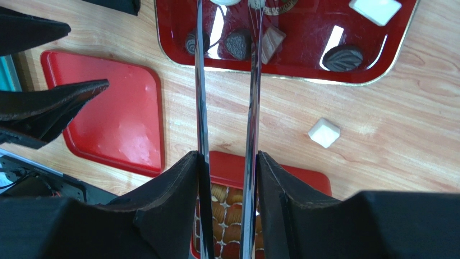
Going by the picture, should the white cube @ (x=325, y=131) be shifted left or right to make it less off-centre?

left

If the left half of the photo were blacked out, could you still see the part of the dark red tray @ (x=309, y=22)?

yes

